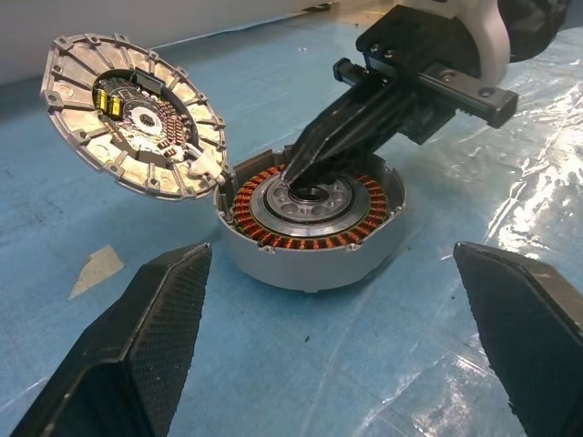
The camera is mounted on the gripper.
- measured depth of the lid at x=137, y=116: 6.7 inches.
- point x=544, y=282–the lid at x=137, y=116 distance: 6.7 inches.
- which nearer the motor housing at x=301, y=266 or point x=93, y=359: Point x=93, y=359.
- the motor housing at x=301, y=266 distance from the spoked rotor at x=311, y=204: 1.3 inches.
